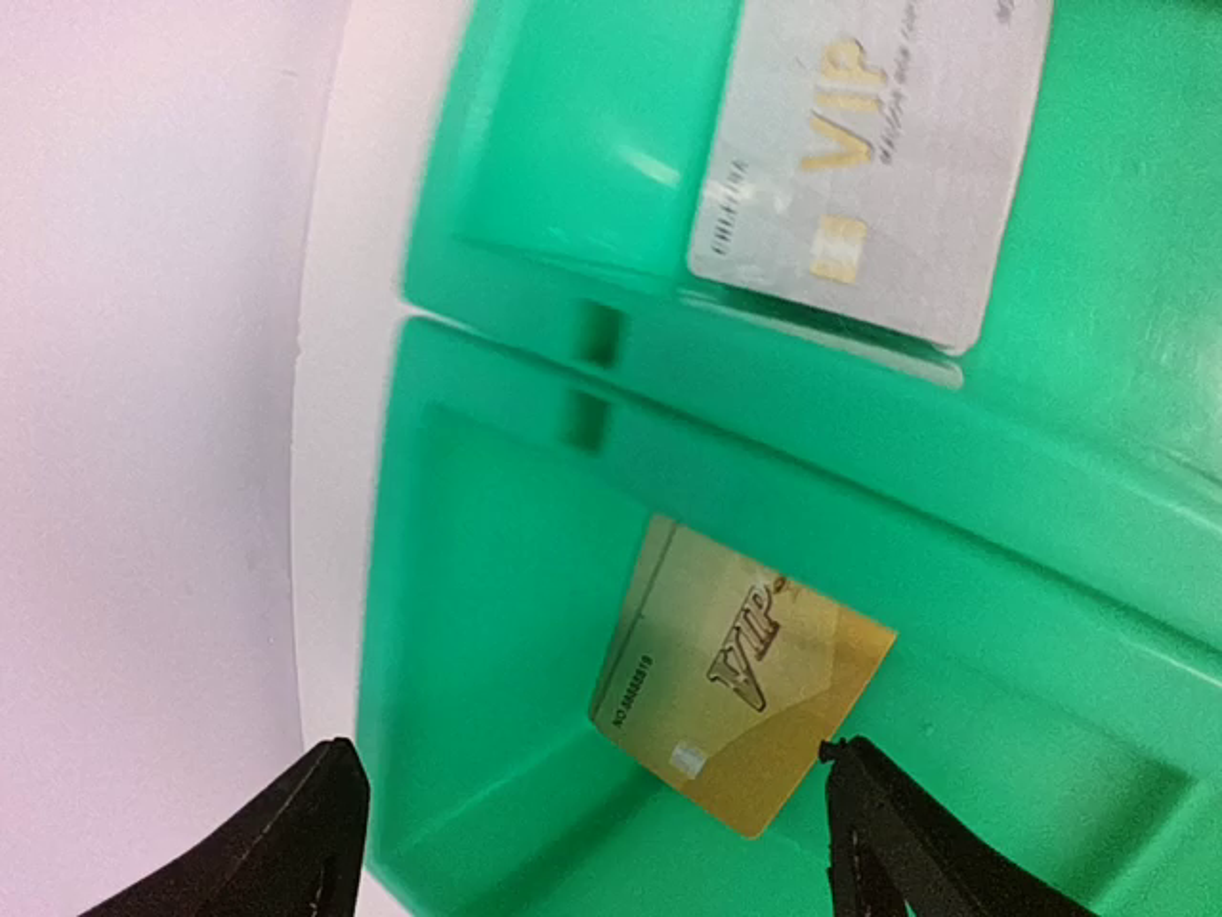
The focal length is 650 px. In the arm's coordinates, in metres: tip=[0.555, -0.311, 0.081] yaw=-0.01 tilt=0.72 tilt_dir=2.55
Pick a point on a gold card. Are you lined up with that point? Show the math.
Gold card: at (711, 717)
Spot straight below the gripper: (737, 671)
Error right in the image: about -0.006 m
Error up in the image: about -0.013 m
Image right, in the arm's axes = (cos(yaw), sin(yaw)) = (cos(-0.01), sin(-0.01)) = (1.000, -0.010)
Image up, in the arm's axes = (-sin(yaw), cos(yaw)) = (0.010, 1.000)
Move = error right * image right + error up * image up = -0.006 * (1.000, -0.010) + (-0.013) * (0.010, 1.000) = (-0.006, -0.013) m
New position = tip + move = (0.555, -0.311) + (-0.006, -0.013) = (0.549, -0.324) m
Distance to move = sqrt((-0.006)^2 + (-0.013)^2) = 0.014 m
Lined up (within 0.02 m)? 0.014 < 0.02, so yes
